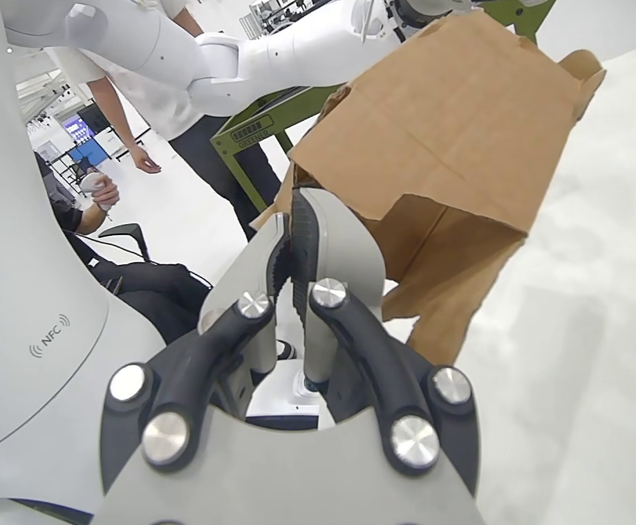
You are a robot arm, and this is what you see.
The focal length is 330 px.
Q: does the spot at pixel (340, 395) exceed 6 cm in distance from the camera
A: Yep
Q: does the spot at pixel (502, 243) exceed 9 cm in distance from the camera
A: Yep
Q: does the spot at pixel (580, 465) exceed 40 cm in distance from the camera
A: Nope
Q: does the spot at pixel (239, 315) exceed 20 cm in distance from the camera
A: Nope
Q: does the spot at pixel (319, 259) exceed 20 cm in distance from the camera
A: Nope
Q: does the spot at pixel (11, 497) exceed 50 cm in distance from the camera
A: Nope
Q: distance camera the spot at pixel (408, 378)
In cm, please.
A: The camera is 7 cm from the spot at pixel (408, 378).
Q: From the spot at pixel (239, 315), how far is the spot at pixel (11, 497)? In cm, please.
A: Approximately 34 cm.
